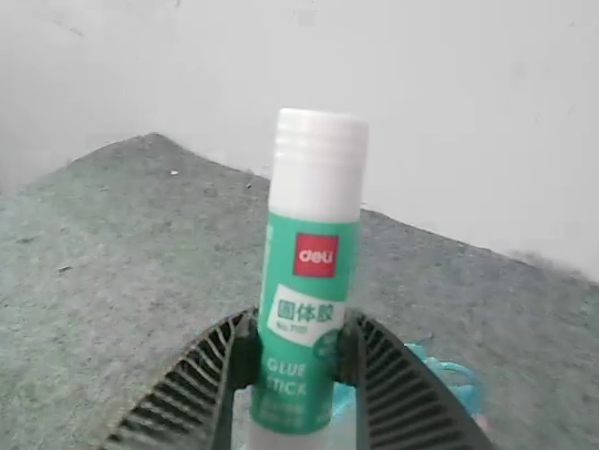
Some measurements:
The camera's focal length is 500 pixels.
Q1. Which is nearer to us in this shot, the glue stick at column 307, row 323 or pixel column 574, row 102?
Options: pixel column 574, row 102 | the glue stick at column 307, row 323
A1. the glue stick at column 307, row 323

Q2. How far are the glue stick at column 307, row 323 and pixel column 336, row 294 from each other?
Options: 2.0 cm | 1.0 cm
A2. 1.0 cm

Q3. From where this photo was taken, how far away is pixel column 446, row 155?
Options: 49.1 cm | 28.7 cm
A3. 49.1 cm

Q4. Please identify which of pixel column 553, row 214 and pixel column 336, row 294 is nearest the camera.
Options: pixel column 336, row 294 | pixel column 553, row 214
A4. pixel column 336, row 294

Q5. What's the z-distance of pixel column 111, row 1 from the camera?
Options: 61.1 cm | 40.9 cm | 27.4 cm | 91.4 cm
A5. 61.1 cm

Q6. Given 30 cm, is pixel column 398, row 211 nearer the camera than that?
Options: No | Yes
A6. No

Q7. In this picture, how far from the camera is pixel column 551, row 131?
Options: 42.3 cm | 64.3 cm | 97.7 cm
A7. 42.3 cm

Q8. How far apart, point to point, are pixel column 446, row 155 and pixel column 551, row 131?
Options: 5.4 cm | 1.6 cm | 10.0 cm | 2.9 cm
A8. 10.0 cm

